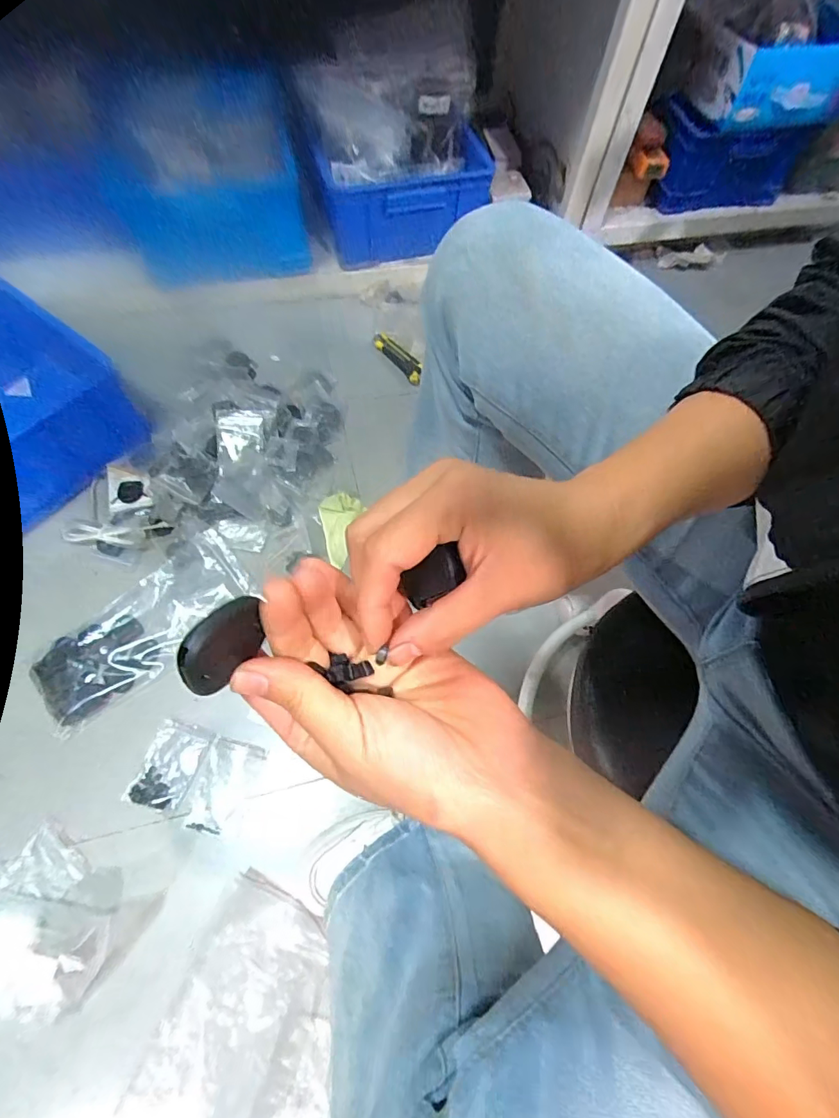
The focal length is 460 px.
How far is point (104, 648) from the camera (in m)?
0.600
